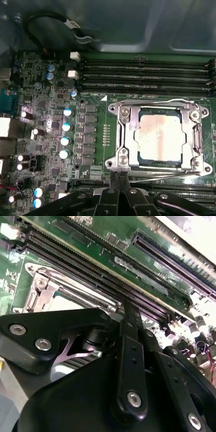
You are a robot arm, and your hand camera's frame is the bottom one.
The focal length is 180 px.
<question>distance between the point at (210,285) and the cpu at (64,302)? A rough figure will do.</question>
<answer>123 millimeters</answer>
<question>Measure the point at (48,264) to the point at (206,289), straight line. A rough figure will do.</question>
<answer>128 millimeters</answer>
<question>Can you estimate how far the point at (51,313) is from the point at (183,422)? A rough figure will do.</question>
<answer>78 millimeters</answer>
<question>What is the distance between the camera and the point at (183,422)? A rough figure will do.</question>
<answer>62 millimeters</answer>
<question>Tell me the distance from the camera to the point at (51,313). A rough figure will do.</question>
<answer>96 millimeters</answer>
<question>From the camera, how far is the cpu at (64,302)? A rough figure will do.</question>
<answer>163 millimeters</answer>
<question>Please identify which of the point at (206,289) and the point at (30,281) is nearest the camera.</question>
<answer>the point at (206,289)</answer>
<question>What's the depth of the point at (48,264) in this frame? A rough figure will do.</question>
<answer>147 millimeters</answer>
